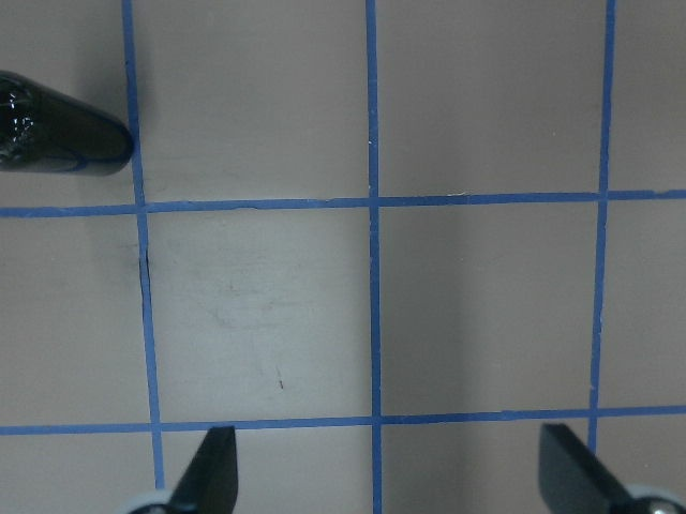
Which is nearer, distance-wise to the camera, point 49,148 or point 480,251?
point 49,148

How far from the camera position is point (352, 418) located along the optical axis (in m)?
0.541

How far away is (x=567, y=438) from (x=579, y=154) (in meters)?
0.447

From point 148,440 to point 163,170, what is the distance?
29.2cm

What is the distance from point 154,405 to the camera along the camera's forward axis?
1.753 ft

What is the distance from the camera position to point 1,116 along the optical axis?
0.337m

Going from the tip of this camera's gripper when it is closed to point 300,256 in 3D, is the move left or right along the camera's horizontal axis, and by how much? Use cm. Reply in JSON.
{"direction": "left", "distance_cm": 6.1}

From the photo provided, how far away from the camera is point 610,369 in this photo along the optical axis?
54.1 centimetres

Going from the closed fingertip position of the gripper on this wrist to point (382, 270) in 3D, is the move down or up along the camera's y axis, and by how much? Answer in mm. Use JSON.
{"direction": "up", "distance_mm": 43}

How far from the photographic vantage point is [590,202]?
0.519 meters

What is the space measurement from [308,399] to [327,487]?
10.4 centimetres

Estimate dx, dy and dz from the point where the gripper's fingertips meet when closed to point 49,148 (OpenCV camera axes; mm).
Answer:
(-234, -139, 208)

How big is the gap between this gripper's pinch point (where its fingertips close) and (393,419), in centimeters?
40.2

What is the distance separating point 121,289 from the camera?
0.518m

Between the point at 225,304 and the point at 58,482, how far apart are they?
0.275 meters

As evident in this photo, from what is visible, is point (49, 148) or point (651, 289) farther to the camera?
point (651, 289)

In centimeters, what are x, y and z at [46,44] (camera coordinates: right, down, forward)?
(-29.8, -21.0, 48.8)

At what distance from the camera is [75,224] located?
51.0 centimetres

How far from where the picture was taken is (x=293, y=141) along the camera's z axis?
1.655 feet

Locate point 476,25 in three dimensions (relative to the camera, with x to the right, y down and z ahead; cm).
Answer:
(12.9, -23.1, 49.4)

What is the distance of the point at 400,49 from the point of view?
496mm

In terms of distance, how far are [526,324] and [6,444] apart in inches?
22.77

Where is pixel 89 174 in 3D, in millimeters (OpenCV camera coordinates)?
(-239, -76, 458)

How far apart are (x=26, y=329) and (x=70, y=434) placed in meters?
0.123
